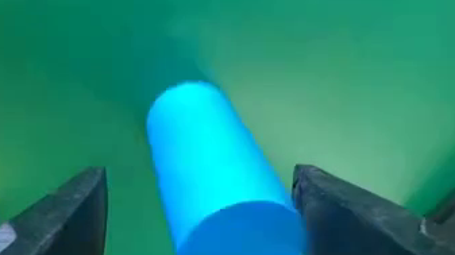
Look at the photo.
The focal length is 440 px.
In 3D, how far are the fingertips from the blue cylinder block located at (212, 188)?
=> About 1.6 centimeters.
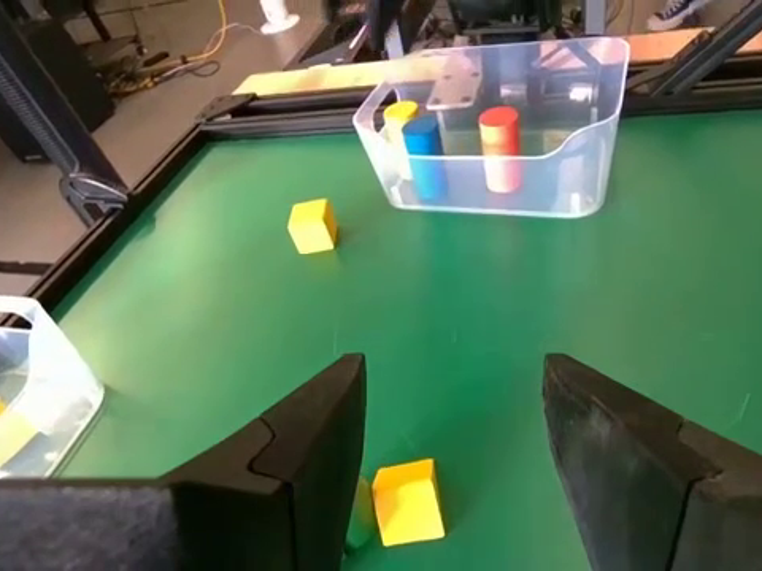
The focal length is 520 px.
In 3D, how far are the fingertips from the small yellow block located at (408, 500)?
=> About 16.0 centimeters.
